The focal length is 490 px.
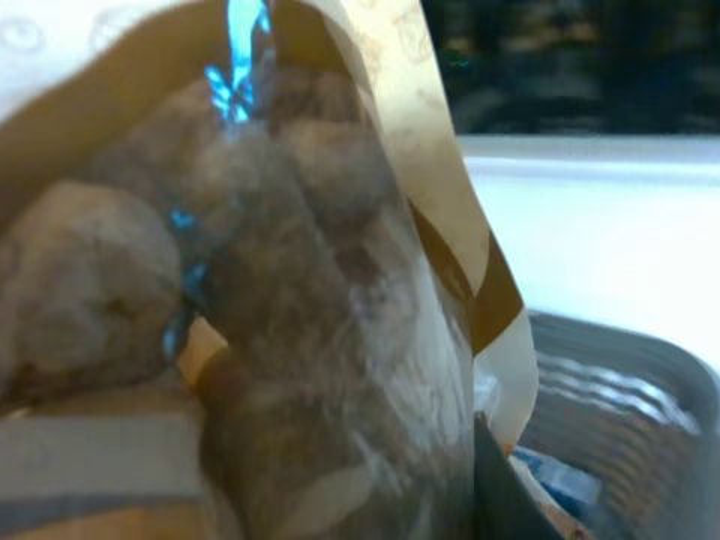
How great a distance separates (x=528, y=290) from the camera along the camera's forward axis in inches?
25.65

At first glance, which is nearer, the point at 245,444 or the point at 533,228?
the point at 245,444

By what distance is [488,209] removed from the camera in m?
0.616

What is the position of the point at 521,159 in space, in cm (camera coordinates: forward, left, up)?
(55.5, -18.6, 12.7)

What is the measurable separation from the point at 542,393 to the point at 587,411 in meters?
0.047

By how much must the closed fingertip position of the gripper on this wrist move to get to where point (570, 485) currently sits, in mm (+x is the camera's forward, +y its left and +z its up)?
(439, -233, -205)

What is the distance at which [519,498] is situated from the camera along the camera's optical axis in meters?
0.067

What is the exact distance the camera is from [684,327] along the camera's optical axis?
557 millimetres

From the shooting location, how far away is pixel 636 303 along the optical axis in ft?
1.883

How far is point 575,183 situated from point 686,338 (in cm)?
23.1

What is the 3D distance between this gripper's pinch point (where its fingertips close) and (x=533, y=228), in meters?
0.550

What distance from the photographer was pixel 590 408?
1.611 feet

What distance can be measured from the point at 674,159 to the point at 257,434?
52.8cm

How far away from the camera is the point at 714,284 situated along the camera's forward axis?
51.0cm

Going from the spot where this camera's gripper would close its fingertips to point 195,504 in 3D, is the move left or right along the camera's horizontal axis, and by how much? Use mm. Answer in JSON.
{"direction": "left", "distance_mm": 23}

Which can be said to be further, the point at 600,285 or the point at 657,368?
the point at 600,285

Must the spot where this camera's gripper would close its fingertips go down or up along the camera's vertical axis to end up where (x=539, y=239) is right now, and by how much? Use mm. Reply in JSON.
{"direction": "up", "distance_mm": 73}

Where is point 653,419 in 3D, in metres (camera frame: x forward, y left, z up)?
(0.437, -0.268, -0.136)

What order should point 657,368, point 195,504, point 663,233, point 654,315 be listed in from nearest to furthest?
point 195,504 < point 657,368 < point 663,233 < point 654,315

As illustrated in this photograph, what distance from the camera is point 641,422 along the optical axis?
1.477 feet

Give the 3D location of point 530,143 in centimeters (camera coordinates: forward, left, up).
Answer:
(55.4, -19.6, 14.6)

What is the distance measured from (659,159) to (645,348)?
0.628ft

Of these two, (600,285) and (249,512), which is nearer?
(249,512)

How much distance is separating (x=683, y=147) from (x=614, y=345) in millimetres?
208

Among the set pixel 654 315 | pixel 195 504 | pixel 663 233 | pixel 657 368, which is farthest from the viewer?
pixel 654 315

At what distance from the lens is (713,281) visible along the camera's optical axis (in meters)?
0.509

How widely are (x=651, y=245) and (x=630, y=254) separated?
25 millimetres
